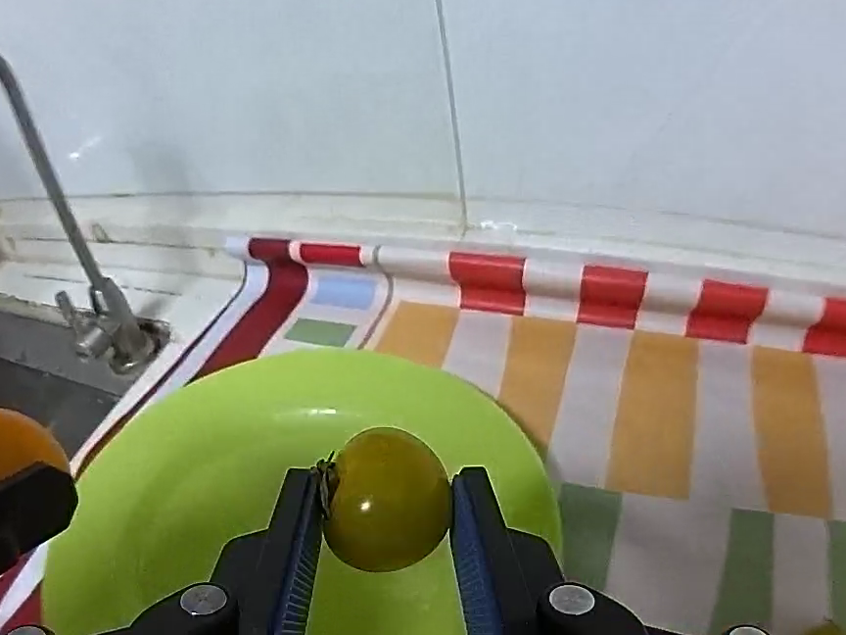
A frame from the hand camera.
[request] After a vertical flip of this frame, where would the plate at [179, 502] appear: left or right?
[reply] left
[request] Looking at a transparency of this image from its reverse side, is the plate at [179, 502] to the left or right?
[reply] right
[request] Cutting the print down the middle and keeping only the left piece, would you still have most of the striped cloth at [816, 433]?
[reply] no
